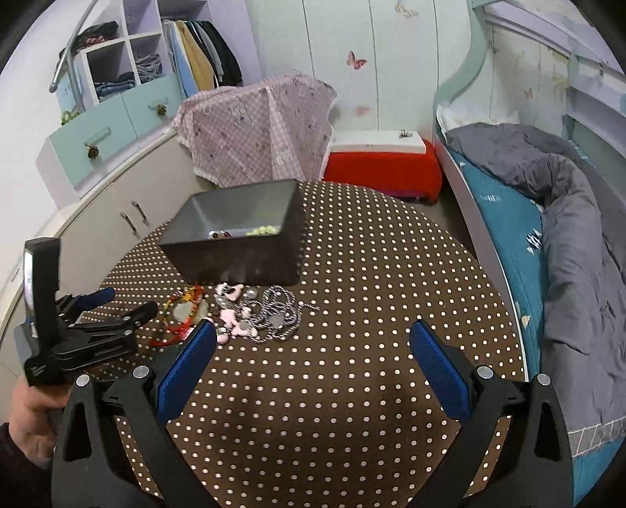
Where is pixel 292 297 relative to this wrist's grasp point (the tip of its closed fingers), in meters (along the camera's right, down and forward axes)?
(-0.020, 0.004, 0.098)

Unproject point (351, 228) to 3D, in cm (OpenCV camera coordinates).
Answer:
(4.7, -3.2, 28.2)

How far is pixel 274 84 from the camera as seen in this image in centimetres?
78.6

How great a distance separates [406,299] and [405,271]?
1.27 inches

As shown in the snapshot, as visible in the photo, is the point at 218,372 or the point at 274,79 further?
the point at 274,79

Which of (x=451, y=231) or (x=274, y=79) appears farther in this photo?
(x=451, y=231)

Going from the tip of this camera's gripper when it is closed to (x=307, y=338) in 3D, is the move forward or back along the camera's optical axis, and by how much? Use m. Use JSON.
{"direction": "forward", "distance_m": 0.067}

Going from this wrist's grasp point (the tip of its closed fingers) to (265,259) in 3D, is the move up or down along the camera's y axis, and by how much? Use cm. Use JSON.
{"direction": "up", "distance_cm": 3.2}

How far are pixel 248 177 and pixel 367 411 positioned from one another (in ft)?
3.431

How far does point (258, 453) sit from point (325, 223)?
0.837 feet

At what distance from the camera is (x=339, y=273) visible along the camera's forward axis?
23.9 centimetres

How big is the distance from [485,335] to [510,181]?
3.137 ft

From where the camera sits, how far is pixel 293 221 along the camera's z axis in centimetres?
23.4

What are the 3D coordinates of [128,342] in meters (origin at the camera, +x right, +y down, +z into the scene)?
(-0.150, 0.072, 0.147)

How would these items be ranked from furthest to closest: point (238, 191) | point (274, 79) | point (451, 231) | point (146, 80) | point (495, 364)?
point (451, 231)
point (274, 79)
point (146, 80)
point (238, 191)
point (495, 364)

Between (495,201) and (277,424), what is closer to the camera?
(277,424)

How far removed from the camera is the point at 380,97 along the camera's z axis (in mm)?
1246

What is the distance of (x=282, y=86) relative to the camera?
0.831 meters

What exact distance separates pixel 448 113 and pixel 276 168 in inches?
43.43

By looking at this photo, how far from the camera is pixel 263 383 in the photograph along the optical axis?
0.172 metres

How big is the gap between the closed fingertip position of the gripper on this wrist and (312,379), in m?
0.072

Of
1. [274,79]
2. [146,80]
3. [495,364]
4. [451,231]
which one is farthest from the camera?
[451,231]

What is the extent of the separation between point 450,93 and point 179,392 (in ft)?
5.579

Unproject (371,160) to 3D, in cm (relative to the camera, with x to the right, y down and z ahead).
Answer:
(33.3, -52.5, 125.0)

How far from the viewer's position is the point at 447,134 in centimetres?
104.2

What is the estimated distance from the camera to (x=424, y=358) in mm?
89

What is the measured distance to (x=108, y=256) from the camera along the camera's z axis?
2.026 ft
